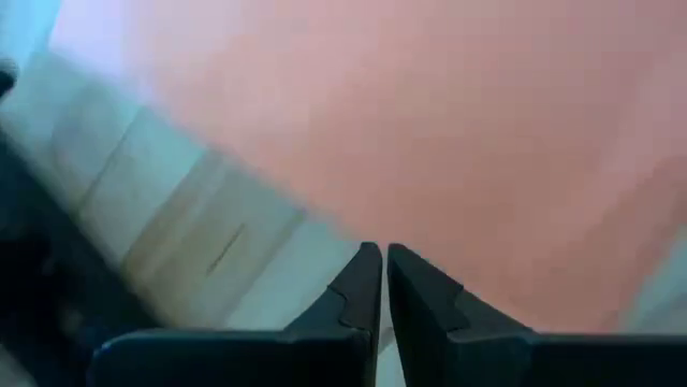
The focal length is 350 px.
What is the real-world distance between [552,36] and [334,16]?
92 mm

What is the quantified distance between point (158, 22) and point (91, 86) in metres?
0.06

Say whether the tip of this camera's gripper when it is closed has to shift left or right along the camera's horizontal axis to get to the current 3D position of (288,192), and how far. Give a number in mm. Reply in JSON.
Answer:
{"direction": "left", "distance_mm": 38}

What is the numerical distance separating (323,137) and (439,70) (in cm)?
5.9

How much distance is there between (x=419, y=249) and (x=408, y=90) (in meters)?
0.07

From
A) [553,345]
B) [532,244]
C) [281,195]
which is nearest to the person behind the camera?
[553,345]

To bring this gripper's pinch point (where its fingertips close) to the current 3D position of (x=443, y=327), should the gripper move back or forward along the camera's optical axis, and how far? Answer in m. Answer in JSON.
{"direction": "back", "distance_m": 0.051}

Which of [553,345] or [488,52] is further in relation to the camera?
[488,52]

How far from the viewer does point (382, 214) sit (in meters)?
0.16

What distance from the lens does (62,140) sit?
0.666 ft

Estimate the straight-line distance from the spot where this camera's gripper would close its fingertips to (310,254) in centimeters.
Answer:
6.4

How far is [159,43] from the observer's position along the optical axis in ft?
0.60

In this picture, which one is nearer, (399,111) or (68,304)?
(399,111)

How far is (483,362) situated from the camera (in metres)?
0.04

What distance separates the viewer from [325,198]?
16.4 cm

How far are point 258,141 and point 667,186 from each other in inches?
6.74

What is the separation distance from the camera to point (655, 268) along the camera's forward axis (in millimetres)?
131

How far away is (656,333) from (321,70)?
0.18 m

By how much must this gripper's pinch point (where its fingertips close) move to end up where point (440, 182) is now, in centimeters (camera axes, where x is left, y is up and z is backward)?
(-3.1, 2.5, -4.1)

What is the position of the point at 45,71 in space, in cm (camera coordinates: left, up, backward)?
(17.8, 7.4, -20.5)

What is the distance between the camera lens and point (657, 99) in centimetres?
12.9

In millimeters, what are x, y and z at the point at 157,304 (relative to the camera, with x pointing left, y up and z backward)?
(104, -60, -190)

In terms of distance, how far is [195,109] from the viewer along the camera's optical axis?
179mm

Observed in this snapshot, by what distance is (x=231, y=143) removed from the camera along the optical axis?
17.5 cm

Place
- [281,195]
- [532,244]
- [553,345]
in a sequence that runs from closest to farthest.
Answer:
[553,345] < [532,244] < [281,195]

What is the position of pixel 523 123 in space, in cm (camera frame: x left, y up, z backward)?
(-7.3, 3.0, -14.1)

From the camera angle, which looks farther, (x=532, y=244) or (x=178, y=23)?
(x=178, y=23)
